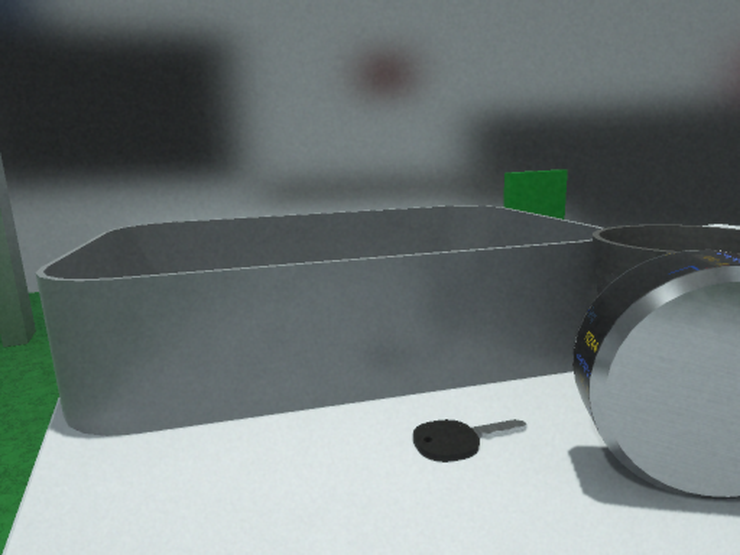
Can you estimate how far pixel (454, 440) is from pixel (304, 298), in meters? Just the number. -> 0.092
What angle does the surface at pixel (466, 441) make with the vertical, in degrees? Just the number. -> 90
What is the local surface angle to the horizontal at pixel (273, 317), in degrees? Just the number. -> 90
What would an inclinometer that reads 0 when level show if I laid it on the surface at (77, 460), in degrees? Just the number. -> 0
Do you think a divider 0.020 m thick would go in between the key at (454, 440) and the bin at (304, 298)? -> yes
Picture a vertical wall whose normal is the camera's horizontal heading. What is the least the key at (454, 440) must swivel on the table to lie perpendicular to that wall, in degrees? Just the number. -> 75
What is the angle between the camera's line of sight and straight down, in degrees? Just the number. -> 76
